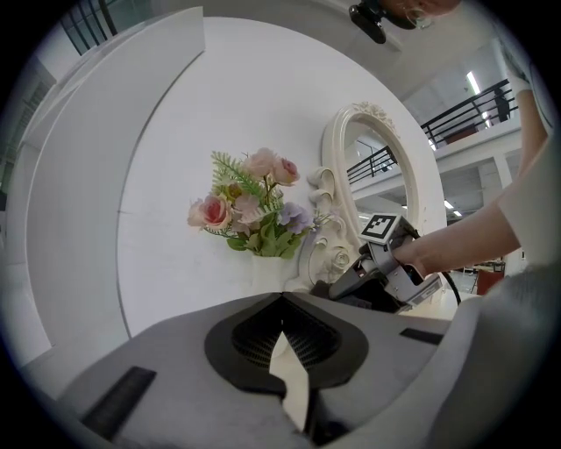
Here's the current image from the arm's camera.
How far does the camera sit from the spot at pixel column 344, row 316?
Approximately 6.3 cm
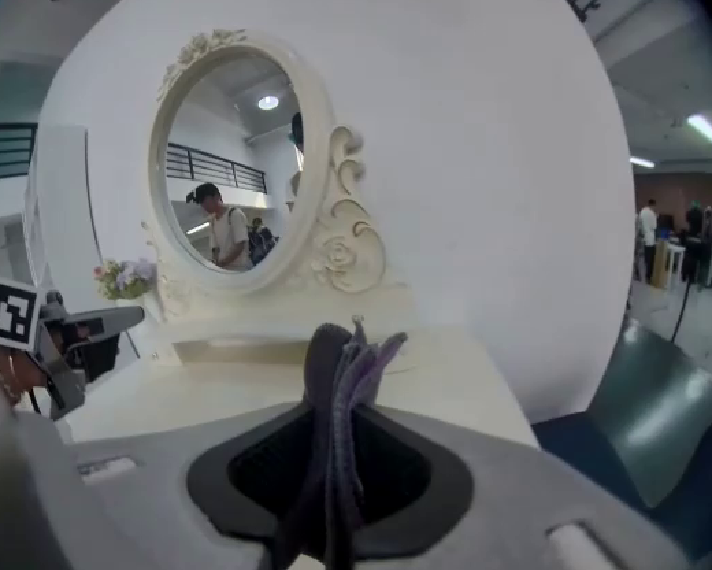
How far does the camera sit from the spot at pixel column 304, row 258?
Approximately 40.2 cm
